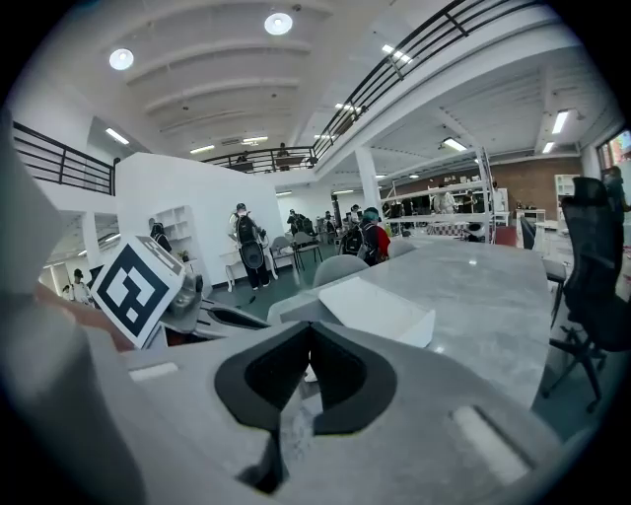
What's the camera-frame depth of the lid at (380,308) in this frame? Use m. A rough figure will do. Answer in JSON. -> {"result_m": 0.3}
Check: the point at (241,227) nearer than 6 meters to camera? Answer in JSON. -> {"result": true}
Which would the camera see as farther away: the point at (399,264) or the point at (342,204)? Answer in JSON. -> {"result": "point at (342,204)"}
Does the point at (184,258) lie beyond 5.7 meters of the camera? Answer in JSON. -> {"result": false}
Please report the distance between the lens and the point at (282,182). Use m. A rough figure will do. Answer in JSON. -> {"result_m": 4.2}
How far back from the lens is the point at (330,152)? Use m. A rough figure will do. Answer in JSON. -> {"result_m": 3.5}
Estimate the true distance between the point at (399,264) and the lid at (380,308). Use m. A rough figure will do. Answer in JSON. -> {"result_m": 0.5}
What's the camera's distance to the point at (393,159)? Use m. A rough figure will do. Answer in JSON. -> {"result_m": 3.7}
